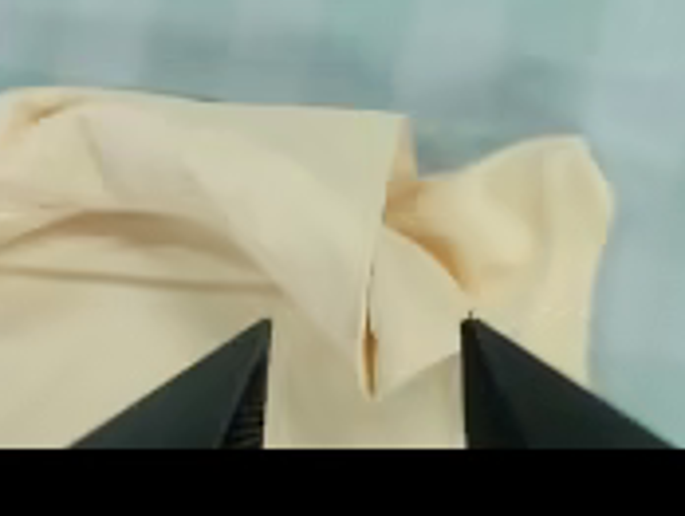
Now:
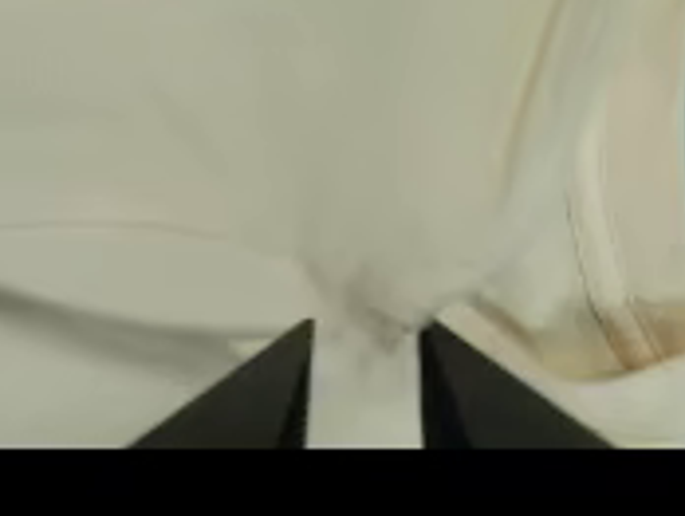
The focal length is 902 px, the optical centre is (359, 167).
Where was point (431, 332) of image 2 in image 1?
on the gripper
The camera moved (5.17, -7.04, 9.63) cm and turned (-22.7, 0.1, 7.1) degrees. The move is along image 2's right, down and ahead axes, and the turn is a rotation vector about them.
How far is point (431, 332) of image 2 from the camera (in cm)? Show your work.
Match in image 1: it moves with the camera, so can't triangulate
Estimated depth ≈ 18.6 cm
